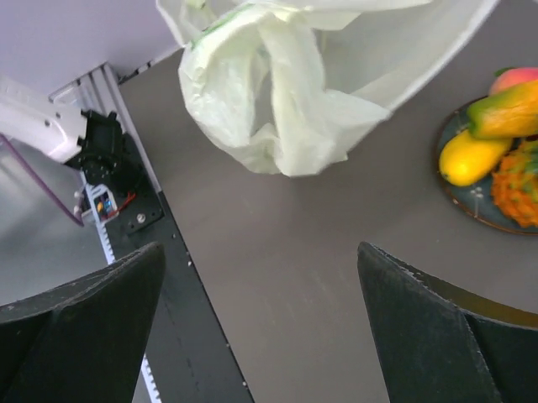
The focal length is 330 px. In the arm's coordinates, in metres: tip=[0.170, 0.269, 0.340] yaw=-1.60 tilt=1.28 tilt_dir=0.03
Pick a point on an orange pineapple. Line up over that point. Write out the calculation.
Orange pineapple: at (514, 188)
Where the gripper would land: (309, 313)
Offset right in the picture ≈ 0.242 m
Offset up in the picture ≈ 0.121 m
Picture right, in the arm's axes = (cos(yaw), sin(yaw)) = (cos(-1.60), sin(-1.60)) = (-0.029, -1.000)
Picture up, in the arm's axes = (-sin(yaw), cos(yaw)) = (1.000, -0.029)
Move = offset right · picture right + offset up · picture up = 0.242 · (-0.029, -1.000) + 0.121 · (1.000, -0.029) = (0.114, -0.246) m
Target = tip + move = (0.170, 0.269) + (0.114, -0.246) = (0.284, 0.023) m
Distance to move = √(0.114² + (-0.246)²) = 0.271 m
Lined up already (within 0.02 m)? 0.271 ≥ 0.02, so no
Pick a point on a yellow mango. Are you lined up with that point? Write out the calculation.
Yellow mango: at (467, 159)
Where the gripper would land: (309, 313)
Offset right in the picture ≈ 0.209 m
Offset up in the picture ≈ 0.173 m
Picture right, in the arm's axes = (cos(yaw), sin(yaw)) = (cos(-1.60), sin(-1.60)) = (-0.029, -1.000)
Picture up, in the arm's axes = (-sin(yaw), cos(yaw)) = (1.000, -0.029)
Move = offset right · picture right + offset up · picture up = 0.209 · (-0.029, -1.000) + 0.173 · (1.000, -0.029) = (0.167, -0.214) m
Target = tip + move = (0.170, 0.269) + (0.167, -0.214) = (0.337, 0.055) m
Distance to move = √(0.167² + (-0.214)²) = 0.271 m
Lined up (within 0.02 m)? 0.271 ≥ 0.02, so no
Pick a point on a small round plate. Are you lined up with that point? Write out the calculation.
Small round plate: at (473, 199)
Where the gripper would land: (309, 313)
Offset right in the picture ≈ 0.228 m
Offset up in the picture ≈ 0.140 m
Picture right, in the arm's axes = (cos(yaw), sin(yaw)) = (cos(-1.60), sin(-1.60)) = (-0.029, -1.000)
Picture up, in the arm's axes = (-sin(yaw), cos(yaw)) = (1.000, -0.029)
Move = offset right · picture right + offset up · picture up = 0.228 · (-0.029, -1.000) + 0.140 · (1.000, -0.029) = (0.133, -0.232) m
Target = tip + move = (0.170, 0.269) + (0.133, -0.232) = (0.303, 0.037) m
Distance to move = √(0.133² + (-0.232)²) = 0.267 m
Lined up (within 0.02 m)? 0.267 ≥ 0.02, so no
